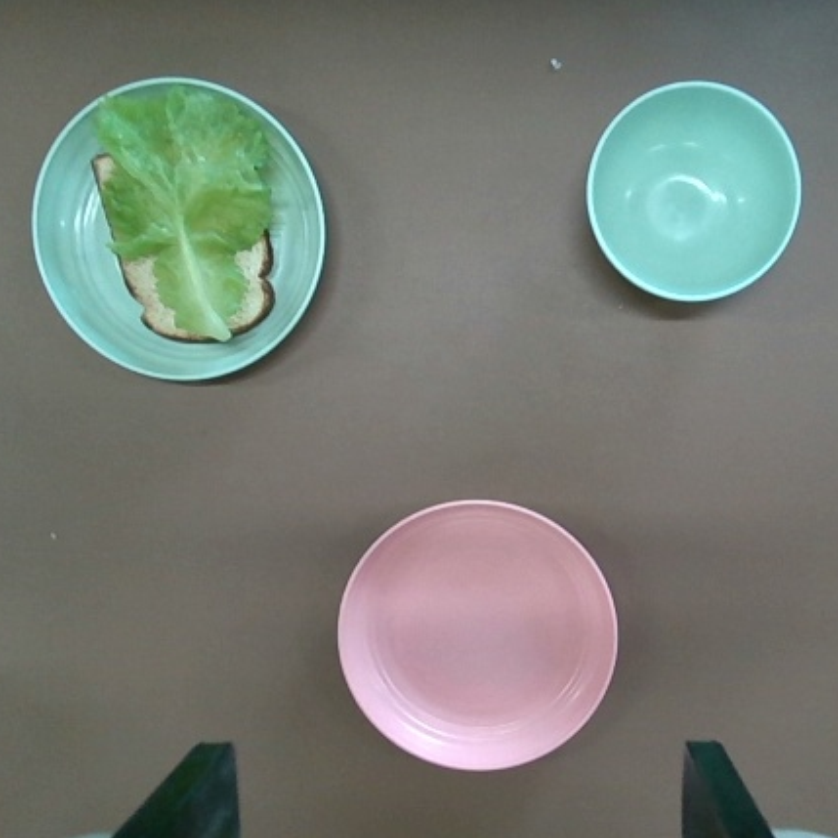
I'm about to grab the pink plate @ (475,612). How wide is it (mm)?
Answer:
195 millimetres
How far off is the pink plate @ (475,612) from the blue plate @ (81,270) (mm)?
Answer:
366 millimetres
